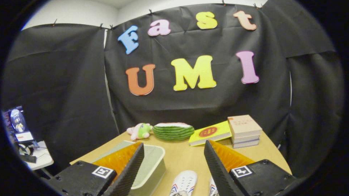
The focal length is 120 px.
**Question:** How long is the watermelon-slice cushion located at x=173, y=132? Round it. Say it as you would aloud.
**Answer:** twenty-eight centimetres

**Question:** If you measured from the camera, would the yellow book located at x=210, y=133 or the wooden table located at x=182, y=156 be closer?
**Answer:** the wooden table

